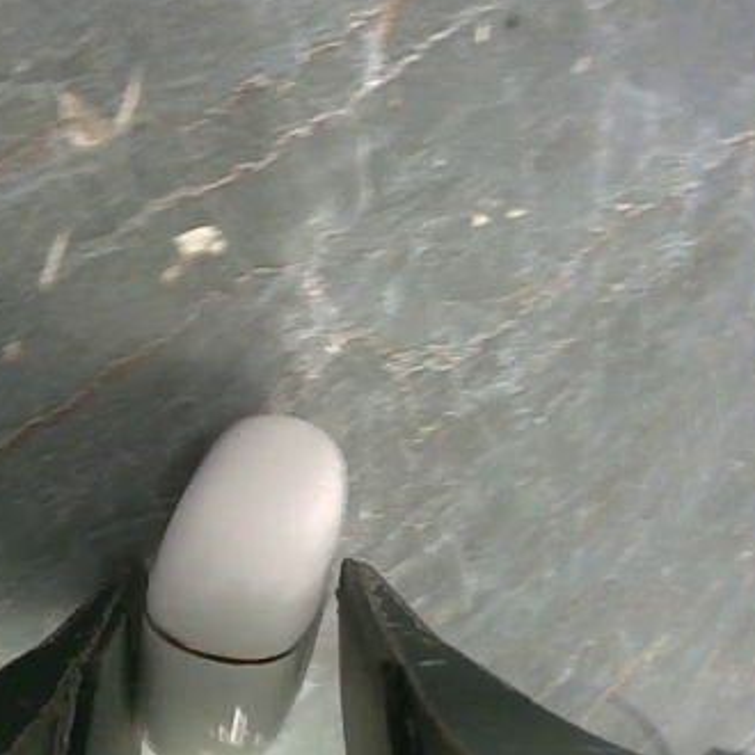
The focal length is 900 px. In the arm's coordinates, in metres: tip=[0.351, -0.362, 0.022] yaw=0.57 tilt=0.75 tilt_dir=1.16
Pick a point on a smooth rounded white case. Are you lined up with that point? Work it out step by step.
Smooth rounded white case: at (252, 493)
Where the gripper would land if lowered straight down: (242, 583)
Offset right in the image: about -0.005 m
Offset up in the image: about 0.023 m
Image right, in the arm's axes = (cos(yaw), sin(yaw)) = (cos(0.57), sin(0.57)) = (0.842, 0.540)
Image up, in the arm's axes = (-sin(yaw), cos(yaw)) = (-0.540, 0.842)
Move = offset right * image right + offset up * image up = -0.005 * (0.842, 0.540) + 0.023 * (-0.540, 0.842) = (-0.017, 0.017) m
Goal = tip + move = (0.351, -0.362) + (-0.017, 0.017) = (0.334, -0.345) m
Distance to move = sqrt((-0.017)^2 + 0.017^2) = 0.024 m
Lined up (within 0.02 m)? 0.024 >= 0.02, so no
